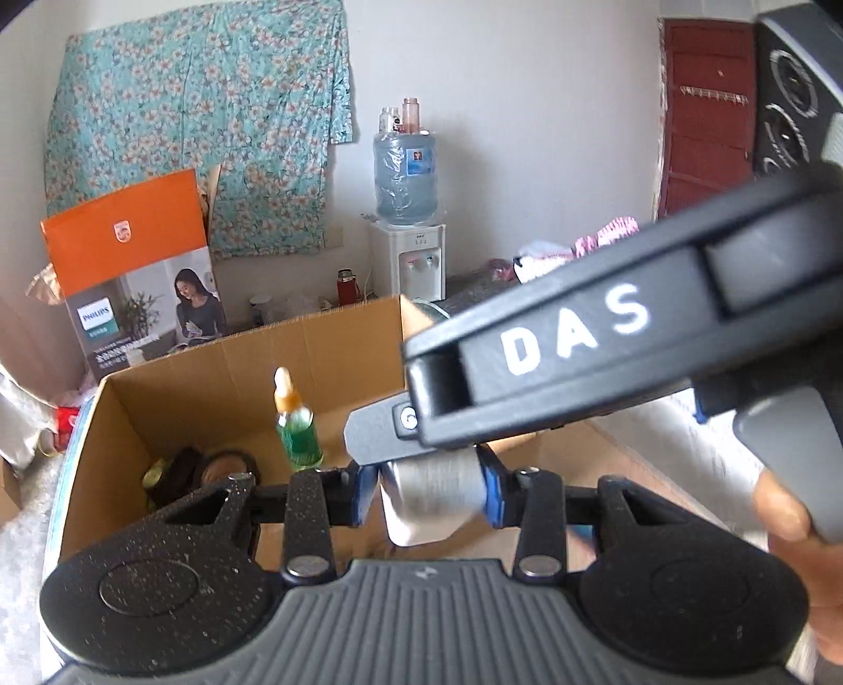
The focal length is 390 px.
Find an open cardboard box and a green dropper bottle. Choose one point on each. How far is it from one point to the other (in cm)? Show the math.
Open cardboard box: pixel (337, 343), depth ≈ 39.4 cm
Green dropper bottle: pixel (297, 427), depth ≈ 32.3 cm
Gap across the image ≈ 7.8 cm
Depth gap = 39.4 − 32.3 = 7.1 cm
Straight-line distance = √(gap across the image² + depth gap²) = √(7.8² + 7.1²) = 10.5 cm
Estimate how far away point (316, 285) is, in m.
1.779
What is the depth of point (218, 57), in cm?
107.5
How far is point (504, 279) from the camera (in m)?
2.035
